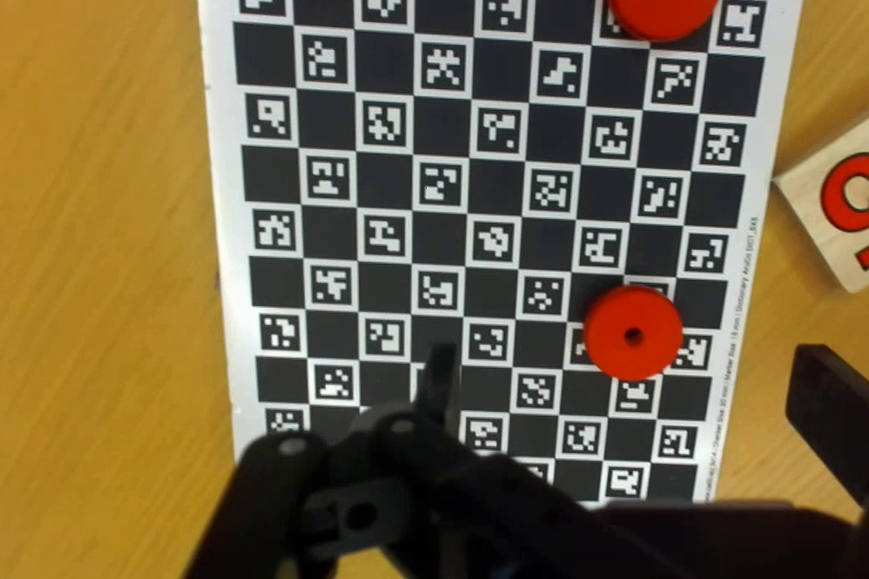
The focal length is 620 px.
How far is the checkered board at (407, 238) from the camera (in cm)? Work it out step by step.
Real size ≈ 19.9 cm
Endpoints: (218, 238), (757, 238)
Apparent size = 757 - 218 = 539 px
Depth = focal length · real size / apparent size = 620 · 19.9 / 539 = 22.9 cm
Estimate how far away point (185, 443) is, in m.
0.276
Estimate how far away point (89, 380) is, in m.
0.269
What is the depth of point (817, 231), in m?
0.223
